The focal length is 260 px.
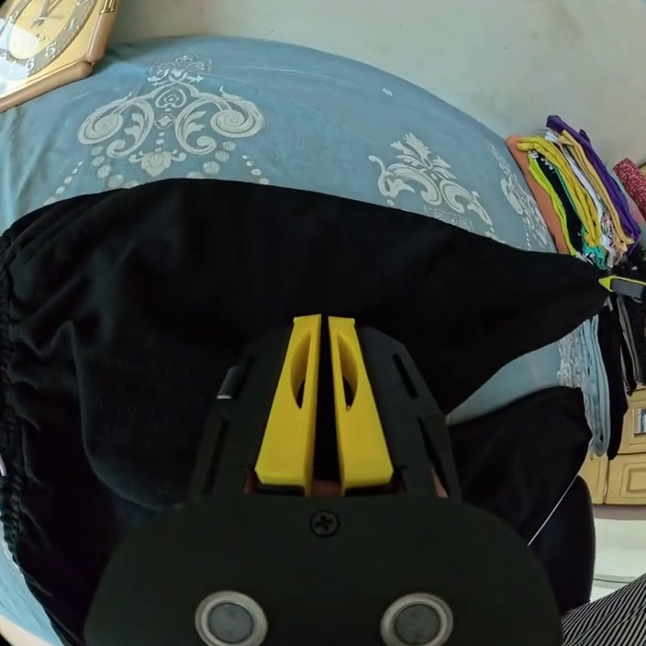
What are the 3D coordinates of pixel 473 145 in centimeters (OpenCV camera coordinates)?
(35.1, -41.7, 45.9)

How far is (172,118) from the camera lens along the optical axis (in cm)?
21.8

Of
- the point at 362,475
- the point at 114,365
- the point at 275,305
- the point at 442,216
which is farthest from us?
the point at 442,216

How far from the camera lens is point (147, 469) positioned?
0.431ft

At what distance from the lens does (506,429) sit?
0.847 ft

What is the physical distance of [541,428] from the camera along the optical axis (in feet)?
0.929

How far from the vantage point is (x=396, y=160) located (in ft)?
1.052

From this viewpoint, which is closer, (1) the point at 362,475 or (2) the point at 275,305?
(1) the point at 362,475

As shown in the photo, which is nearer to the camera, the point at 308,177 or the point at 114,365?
the point at 114,365

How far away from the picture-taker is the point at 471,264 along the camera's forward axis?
0.302m

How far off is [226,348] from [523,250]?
1.701 ft

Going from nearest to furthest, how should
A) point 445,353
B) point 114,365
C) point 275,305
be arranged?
point 114,365, point 275,305, point 445,353

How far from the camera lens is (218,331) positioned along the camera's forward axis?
181 mm

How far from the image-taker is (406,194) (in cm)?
30.9

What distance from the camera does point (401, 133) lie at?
349 mm

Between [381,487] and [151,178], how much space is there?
0.295 metres

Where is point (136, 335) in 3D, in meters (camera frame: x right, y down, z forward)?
(-0.124, 0.008, 0.146)

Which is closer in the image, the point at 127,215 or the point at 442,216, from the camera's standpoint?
the point at 127,215

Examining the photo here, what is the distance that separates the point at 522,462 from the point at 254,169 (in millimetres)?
482

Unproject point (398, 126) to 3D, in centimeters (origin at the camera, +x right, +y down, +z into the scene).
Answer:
(12.7, -33.4, 35.3)

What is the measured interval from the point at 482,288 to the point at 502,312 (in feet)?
0.161

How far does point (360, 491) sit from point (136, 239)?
0.696 feet

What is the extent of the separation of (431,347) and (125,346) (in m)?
0.262
